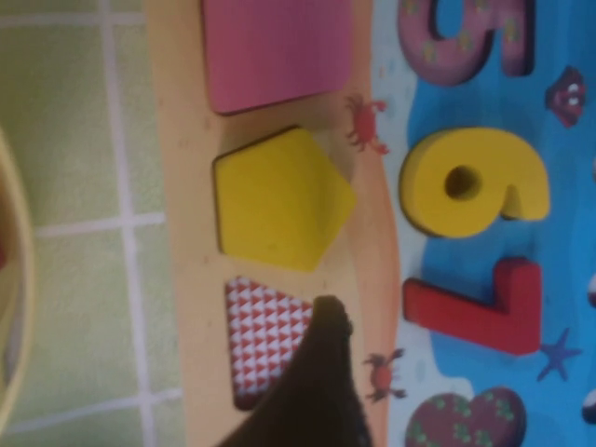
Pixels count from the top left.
Please identify which of point column 176, row 114 and point column 451, row 333 is nearest the camera.
(A) point column 176, row 114
(B) point column 451, row 333
(A) point column 176, row 114
Point column 108, row 398 and point column 339, row 148: distance?
(A) 12.6 centimetres
(B) 9.0 centimetres
(B) 9.0 centimetres
Guess how far point column 101, row 135 is from the lens.
(A) 3.6 centimetres
(B) 7.0 centimetres
(C) 13.9 centimetres
(C) 13.9 centimetres
